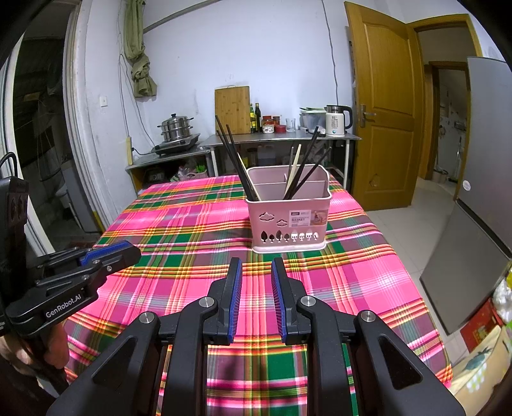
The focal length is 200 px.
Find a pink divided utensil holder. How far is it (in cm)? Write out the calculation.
Position in the image: (294, 224)
Edges: (248, 210), (329, 206)
Size in pixels = √((329 − 248)² + (210 − 206)²) = 81 px
Actual size ≈ 13.9 cm
Distance = focal length × actual size ÷ size in pixels = 200 × 13.9 ÷ 81 = 34.3 cm
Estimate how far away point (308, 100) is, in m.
1.530
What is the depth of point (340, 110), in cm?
118.0
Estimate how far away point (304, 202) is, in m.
0.319
